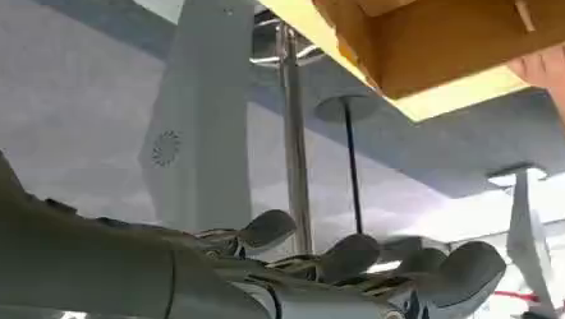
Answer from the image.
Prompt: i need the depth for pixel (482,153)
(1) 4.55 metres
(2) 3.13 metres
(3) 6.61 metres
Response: 2

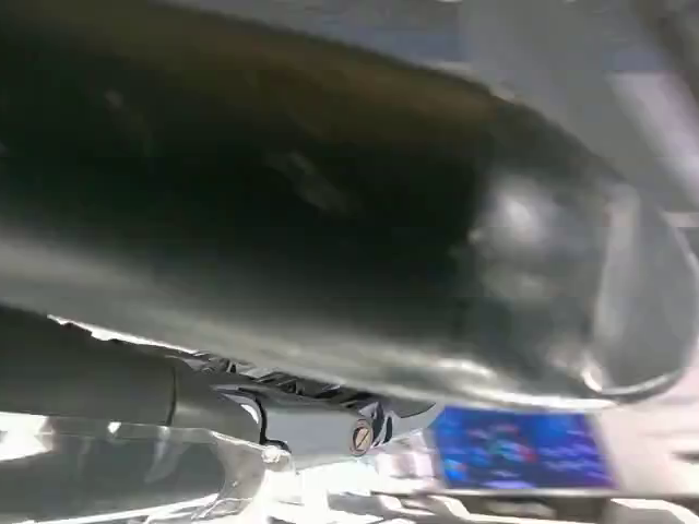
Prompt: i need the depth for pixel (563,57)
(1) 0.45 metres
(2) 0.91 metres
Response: 2

